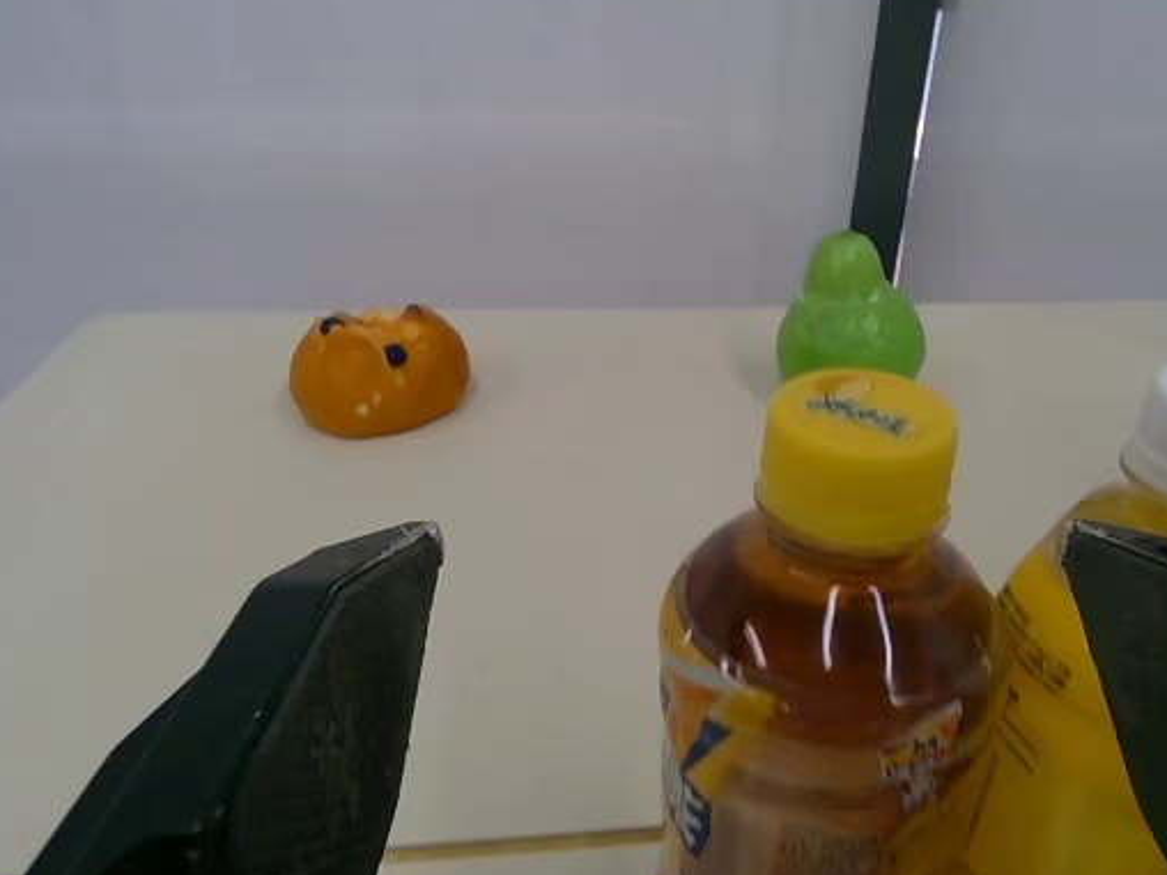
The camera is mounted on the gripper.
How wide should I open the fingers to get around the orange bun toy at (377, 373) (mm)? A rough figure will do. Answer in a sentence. It's about 83 mm across.
